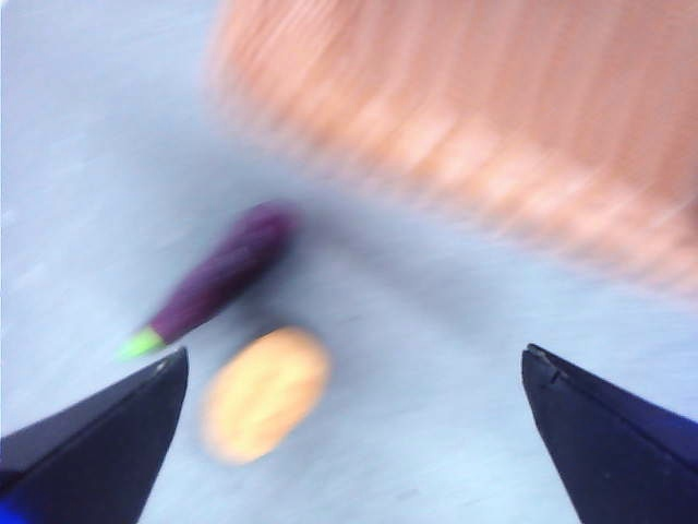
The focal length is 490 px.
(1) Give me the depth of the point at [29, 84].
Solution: The depth is 50.5 cm.
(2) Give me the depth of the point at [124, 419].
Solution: The depth is 8.7 cm.
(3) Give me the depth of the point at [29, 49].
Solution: The depth is 51.7 cm.
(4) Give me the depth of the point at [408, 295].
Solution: The depth is 36.4 cm.
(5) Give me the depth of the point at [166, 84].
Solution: The depth is 46.3 cm.
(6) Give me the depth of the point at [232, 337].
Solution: The depth is 39.0 cm.
